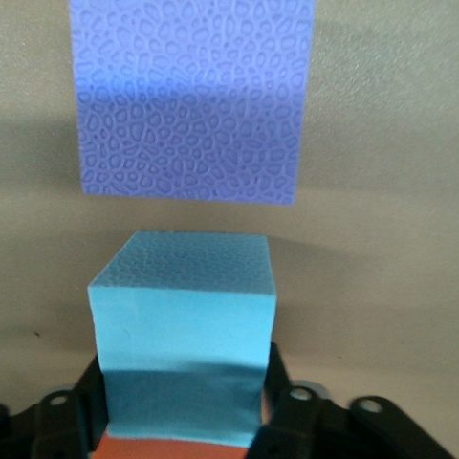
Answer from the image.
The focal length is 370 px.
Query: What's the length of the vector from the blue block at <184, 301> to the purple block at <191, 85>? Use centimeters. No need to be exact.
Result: Looks like 7 centimeters.
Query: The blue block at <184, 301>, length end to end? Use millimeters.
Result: 83 millimeters or so.
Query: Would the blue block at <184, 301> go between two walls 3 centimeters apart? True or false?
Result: False
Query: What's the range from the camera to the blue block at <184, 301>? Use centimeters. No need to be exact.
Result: Roughly 12 centimeters from the viewpoint.
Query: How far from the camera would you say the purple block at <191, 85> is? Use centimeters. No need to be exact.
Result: I'd say 9 centimeters.
